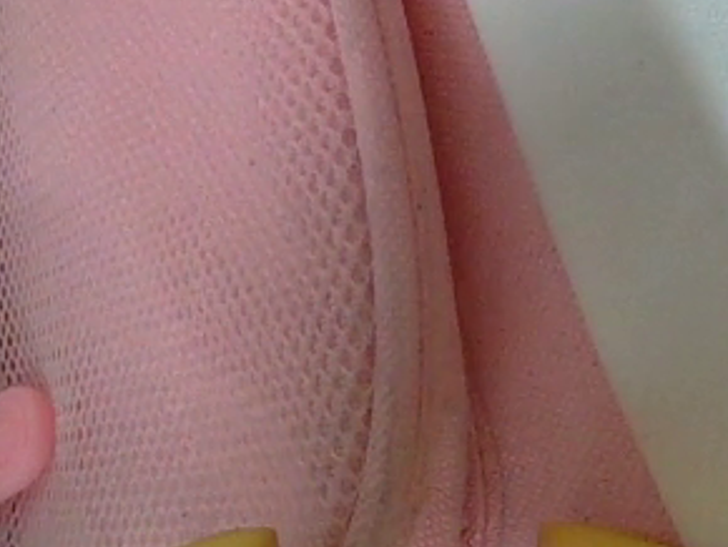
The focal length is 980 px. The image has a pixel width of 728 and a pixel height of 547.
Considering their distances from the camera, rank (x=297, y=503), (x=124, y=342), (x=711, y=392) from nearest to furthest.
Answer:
1. (x=711, y=392)
2. (x=297, y=503)
3. (x=124, y=342)

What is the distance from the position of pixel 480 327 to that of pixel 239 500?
32 millimetres

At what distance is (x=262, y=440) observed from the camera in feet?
0.342

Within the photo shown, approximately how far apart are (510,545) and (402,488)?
0.014m

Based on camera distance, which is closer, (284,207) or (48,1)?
(284,207)

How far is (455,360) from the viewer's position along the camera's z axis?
0.319 feet

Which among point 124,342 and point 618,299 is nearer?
point 618,299

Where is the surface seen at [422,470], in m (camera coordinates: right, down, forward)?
(0.006, 0.019, 0.094)

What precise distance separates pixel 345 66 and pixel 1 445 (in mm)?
81

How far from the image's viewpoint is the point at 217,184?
0.109m

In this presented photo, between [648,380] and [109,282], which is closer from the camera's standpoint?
[648,380]

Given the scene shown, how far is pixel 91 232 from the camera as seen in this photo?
127mm

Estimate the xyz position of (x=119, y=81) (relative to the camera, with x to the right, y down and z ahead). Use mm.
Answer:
(-30, -24, 122)

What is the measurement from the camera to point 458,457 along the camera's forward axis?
0.319 ft

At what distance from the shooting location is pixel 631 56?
0.081m

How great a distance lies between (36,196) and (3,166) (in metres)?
0.011

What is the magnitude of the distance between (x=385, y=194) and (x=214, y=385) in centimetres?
3.2

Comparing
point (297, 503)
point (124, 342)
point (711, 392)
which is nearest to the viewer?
point (711, 392)

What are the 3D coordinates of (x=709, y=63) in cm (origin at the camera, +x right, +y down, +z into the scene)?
(2.8, -1.7, 7.6)

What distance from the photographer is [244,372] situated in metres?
0.106

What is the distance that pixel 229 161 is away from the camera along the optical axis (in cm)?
10.7

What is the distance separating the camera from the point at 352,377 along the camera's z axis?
0.310 ft

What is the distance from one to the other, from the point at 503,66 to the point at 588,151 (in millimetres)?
13
